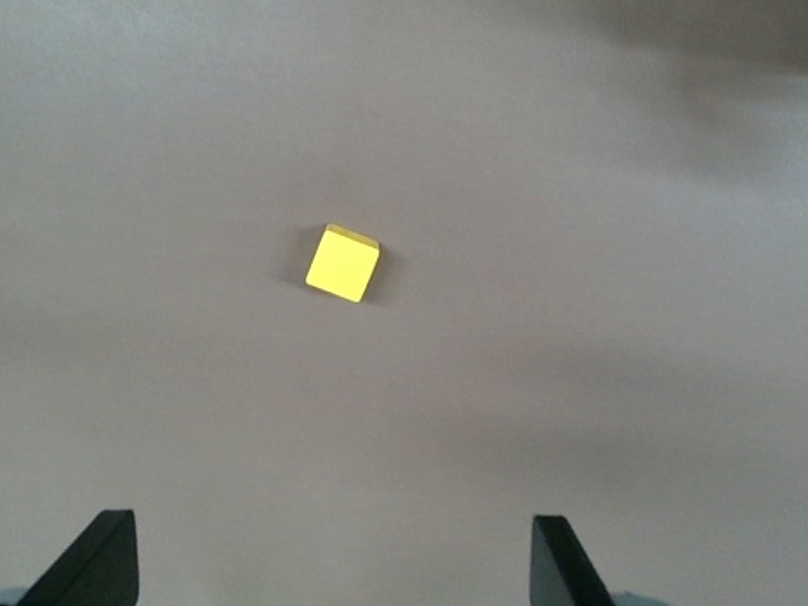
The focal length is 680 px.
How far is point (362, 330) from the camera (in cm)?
63.5
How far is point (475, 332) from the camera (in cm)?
63.5
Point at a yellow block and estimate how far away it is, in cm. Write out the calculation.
Pixel: (343, 263)
Endpoints: (333, 292), (355, 234)
Size in pixels = sqrt((355 - 333)^2 + (292 - 234)^2) = 62 px
Real size: about 5.3 cm
Distance = focal length * real size / size in pixels = 680 * 5.3 / 62 = 58.1 cm
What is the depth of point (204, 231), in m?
0.613
